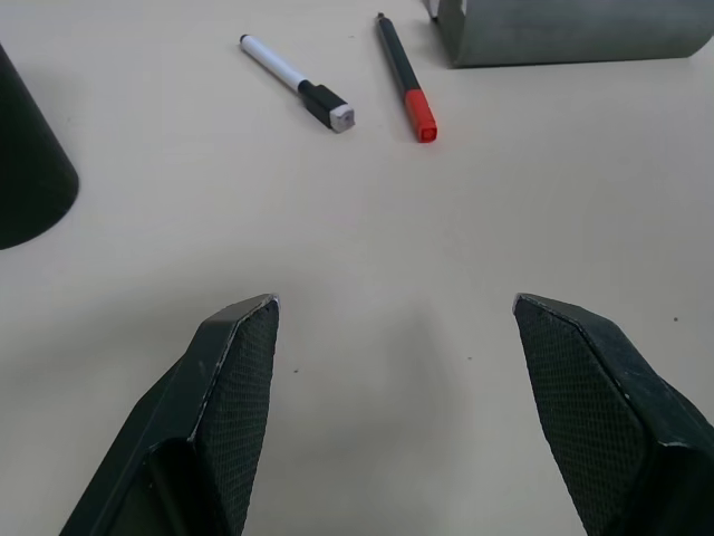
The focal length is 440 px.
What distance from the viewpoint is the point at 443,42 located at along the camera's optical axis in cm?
26.7

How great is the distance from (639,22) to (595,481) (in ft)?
0.918

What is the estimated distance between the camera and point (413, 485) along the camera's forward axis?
0.108 m

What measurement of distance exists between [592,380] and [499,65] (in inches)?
9.32

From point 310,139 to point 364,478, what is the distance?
15.7 cm

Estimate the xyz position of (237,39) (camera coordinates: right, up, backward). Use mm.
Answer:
(-75, 141, -269)

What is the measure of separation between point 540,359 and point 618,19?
0.815 ft

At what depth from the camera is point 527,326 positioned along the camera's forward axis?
9.9 cm

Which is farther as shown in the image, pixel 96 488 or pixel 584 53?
pixel 584 53

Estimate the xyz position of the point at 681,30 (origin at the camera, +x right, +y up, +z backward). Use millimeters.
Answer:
(189, 139, -255)

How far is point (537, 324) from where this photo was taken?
9.3 centimetres

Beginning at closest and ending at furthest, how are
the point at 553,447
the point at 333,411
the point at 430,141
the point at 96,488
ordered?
the point at 96,488 < the point at 553,447 < the point at 333,411 < the point at 430,141

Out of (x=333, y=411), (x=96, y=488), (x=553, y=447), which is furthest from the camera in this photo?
(x=333, y=411)

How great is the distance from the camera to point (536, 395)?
0.093m

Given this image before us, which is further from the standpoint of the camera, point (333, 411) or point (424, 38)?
point (424, 38)

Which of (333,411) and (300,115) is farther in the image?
(300,115)

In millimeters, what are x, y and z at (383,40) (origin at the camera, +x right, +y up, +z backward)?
(15, 136, -261)

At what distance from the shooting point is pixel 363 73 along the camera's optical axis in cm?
24.7

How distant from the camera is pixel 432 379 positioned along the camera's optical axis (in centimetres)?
13.6

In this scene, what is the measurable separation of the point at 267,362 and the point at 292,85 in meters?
0.183

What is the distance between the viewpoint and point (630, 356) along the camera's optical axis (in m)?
0.068

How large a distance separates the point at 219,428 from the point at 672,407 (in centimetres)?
6.4

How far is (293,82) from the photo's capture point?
23.3 cm
